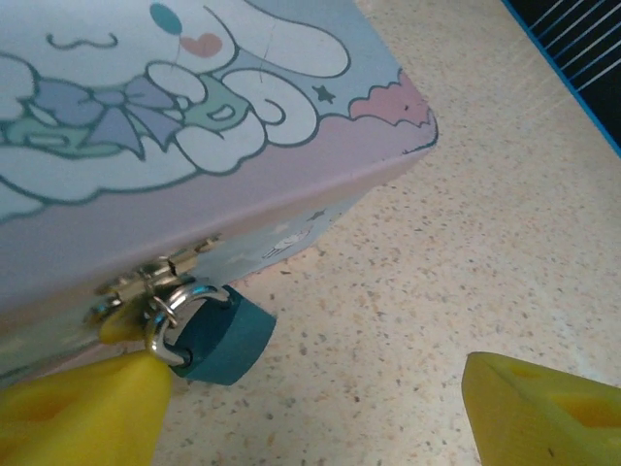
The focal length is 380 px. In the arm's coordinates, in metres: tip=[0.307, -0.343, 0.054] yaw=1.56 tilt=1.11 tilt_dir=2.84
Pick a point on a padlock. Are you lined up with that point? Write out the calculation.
Padlock: pixel (223, 339)
Where the gripper would land if lowered vertically: (254, 394)
Gap right in the image ≈ -0.023 m
Gap up in the image ≈ 0.006 m
Image right, in the arm's axes = (cos(yaw), sin(yaw)) = (cos(1.56), sin(1.56)) = (0.011, 1.000)
Image up, in the arm's axes = (-sin(yaw), cos(yaw)) = (-1.000, 0.011)
Move = gap right · image right + gap up · image up = -0.023 · (0.011, 1.000) + 0.006 · (-1.000, 0.011) = (-0.006, -0.023) m
New position = tip + move = (0.307, -0.343) + (-0.006, -0.023) = (0.301, -0.366) m
Distance to move = √((-0.006)² + (-0.023)²) = 0.024 m
Lined up (within 0.02 m)? 0.024 ≥ 0.02, so no
